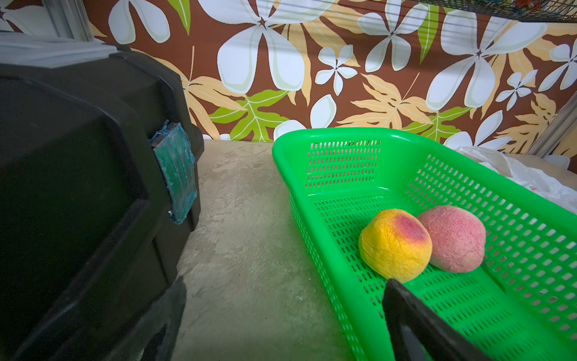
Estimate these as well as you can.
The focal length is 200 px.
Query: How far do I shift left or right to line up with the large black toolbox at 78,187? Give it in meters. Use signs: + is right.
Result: -0.092
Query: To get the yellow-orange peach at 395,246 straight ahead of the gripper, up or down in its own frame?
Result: down
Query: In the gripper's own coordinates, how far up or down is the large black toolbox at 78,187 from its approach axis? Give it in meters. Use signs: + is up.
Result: 0.044
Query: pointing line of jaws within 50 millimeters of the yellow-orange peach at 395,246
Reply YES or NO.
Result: NO.
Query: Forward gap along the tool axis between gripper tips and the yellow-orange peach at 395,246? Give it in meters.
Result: 0.083
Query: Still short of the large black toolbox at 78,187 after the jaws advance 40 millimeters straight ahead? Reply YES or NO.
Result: NO.
